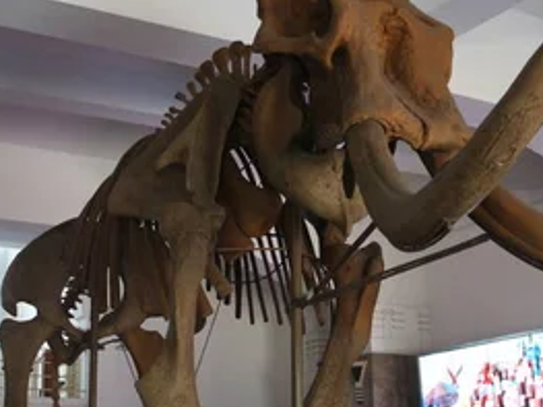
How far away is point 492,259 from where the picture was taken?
9.65 metres

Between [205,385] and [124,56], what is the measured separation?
5.59 m

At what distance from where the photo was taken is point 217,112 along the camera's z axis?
300cm

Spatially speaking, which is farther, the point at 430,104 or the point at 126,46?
the point at 126,46

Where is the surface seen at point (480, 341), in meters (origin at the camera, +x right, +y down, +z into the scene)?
(1.75, 1.16, 8.74)

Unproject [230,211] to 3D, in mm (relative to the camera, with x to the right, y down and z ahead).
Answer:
(-123, 25, 3130)

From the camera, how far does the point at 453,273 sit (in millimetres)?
10104

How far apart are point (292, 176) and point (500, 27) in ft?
13.5

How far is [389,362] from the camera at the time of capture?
388 inches

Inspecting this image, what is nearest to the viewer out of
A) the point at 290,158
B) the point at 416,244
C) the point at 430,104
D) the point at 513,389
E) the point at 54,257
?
the point at 416,244

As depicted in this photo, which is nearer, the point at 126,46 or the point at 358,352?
the point at 358,352

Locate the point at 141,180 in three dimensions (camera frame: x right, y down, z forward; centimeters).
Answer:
(-42, -7, 337)

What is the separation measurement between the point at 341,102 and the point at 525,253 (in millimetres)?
592

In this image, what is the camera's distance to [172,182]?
126 inches

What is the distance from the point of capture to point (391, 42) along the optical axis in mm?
2387

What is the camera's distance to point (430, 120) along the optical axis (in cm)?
219

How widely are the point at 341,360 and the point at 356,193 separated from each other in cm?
49

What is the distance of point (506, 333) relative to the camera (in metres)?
9.19

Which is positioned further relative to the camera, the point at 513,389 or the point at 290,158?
the point at 513,389

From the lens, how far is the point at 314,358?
10332 mm

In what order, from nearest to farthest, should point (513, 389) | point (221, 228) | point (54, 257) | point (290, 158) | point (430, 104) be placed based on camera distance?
point (430, 104) < point (290, 158) < point (221, 228) < point (54, 257) < point (513, 389)

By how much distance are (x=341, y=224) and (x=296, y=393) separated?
0.45 m

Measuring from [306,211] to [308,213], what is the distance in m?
0.04
